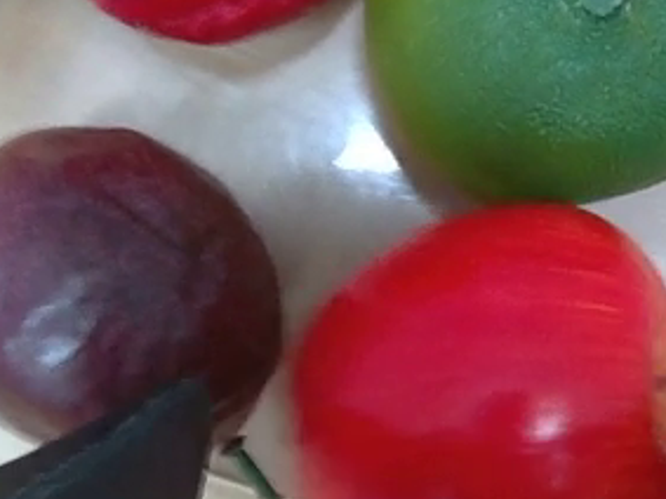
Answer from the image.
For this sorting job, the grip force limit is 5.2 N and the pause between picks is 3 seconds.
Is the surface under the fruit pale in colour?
Yes, it's pale.
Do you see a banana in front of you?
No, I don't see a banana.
Is the spot at (x=504, y=424) nearer to the camera than the green fruit at (x=558, y=1), or the other way round? Format: JSON
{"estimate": "spot at (x=504, y=424)"}
How far away does the surface at (x=337, y=231) sit from the point where this was shot? Report lengths in meters. Format: JSON
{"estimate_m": 0.212}
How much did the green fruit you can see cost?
I can't tell what it cost from a photo.
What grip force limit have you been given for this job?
5.2 N
Depth ordering question: the surface at (x=405, y=443) in front of the surface at (x=401, y=116) relative to the camera? Format: JSON
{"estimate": true}
